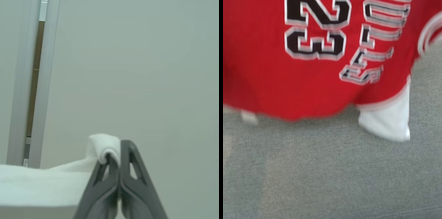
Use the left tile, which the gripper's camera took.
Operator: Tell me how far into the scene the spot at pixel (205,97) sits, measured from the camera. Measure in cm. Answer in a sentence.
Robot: From the lens, the spot at pixel (205,97) is about 59.8 centimeters away.
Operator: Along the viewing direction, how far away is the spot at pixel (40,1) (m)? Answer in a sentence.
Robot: The spot at pixel (40,1) appears at a camera distance of 0.625 meters.
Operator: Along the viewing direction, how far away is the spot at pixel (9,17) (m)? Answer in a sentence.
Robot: The spot at pixel (9,17) lies at roughly 0.621 meters from the camera.
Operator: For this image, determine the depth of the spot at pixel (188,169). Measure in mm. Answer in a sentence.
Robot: The distance between the lens and the spot at pixel (188,169) is 583 millimeters.
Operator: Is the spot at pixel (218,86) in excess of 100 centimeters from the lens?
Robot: no
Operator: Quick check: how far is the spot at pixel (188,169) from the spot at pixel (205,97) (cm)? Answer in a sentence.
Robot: In the real scene, the spot at pixel (188,169) and the spot at pixel (205,97) are separated by 18.0 centimeters, point to point.
